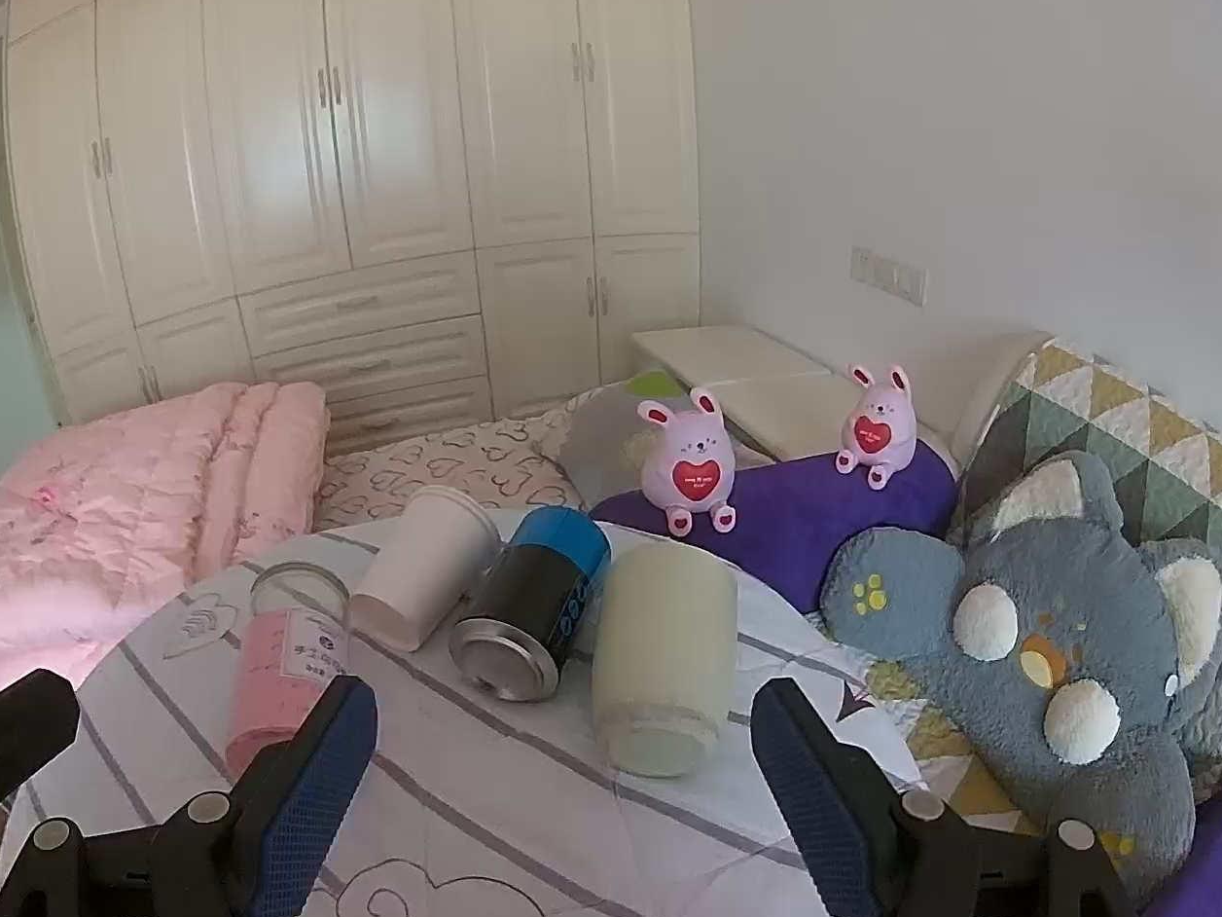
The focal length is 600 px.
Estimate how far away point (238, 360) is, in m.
1.715
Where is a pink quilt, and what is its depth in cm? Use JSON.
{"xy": [131, 507], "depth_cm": 88.6}
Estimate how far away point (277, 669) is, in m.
0.270
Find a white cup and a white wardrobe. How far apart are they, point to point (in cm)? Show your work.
White cup: pixel (445, 537), depth ≈ 37.2 cm
White wardrobe: pixel (364, 129), depth ≈ 145.9 cm
Gap across the image ≈ 133.1 cm
Depth gap = 145.9 - 37.2 = 108.7 cm
Distance = √(gap across the image² + depth gap²) = √(133.1² + 108.7²) = 171.8 cm
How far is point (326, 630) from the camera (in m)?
0.309
